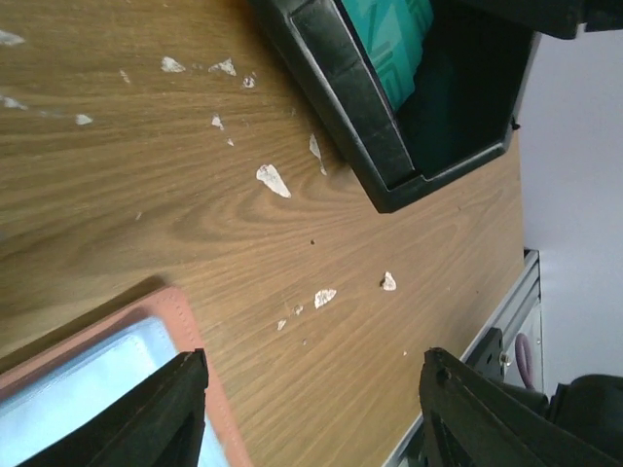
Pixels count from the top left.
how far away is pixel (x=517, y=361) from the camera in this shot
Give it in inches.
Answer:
~18.5 inches
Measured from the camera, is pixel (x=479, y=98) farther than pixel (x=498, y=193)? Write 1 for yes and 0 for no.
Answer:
0
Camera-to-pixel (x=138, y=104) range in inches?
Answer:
~5.1 inches
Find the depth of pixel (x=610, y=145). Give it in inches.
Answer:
~18.1 inches
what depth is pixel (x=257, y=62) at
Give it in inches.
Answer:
~6.6 inches
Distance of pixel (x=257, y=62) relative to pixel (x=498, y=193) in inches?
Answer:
~13.7 inches
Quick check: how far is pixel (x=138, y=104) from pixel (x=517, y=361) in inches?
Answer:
~19.9 inches
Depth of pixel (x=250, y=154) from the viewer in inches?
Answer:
~6.6 inches
